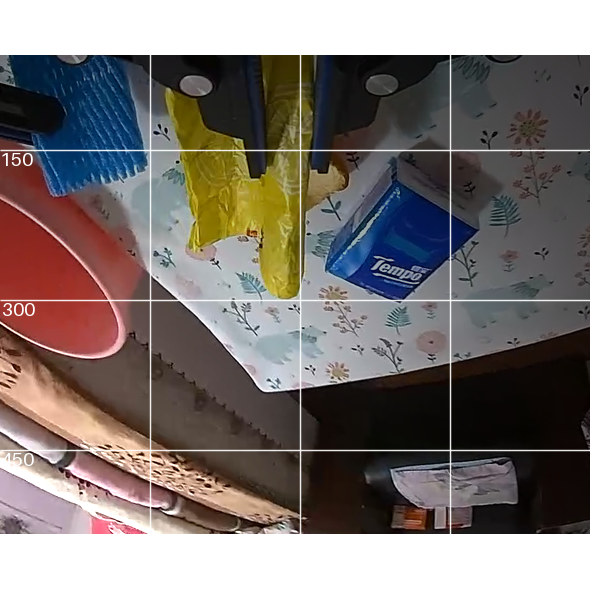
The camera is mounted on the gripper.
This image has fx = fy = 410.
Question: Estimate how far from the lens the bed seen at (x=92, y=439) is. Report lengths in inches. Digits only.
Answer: 29.3

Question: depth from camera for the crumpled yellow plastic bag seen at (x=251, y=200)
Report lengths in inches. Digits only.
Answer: 5.6

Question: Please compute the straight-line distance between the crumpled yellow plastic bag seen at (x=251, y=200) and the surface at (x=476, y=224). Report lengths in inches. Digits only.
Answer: 4.6

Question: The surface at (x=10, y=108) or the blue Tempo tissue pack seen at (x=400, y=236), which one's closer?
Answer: surface at (x=10, y=108)

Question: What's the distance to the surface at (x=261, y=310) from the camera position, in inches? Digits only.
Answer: 12.2

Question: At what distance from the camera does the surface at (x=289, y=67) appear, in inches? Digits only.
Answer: 3.7

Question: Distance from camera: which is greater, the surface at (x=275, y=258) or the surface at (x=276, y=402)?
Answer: surface at (x=276, y=402)

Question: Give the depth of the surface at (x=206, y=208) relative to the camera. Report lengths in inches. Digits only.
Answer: 5.7

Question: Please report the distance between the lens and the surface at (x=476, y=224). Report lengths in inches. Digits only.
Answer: 7.5

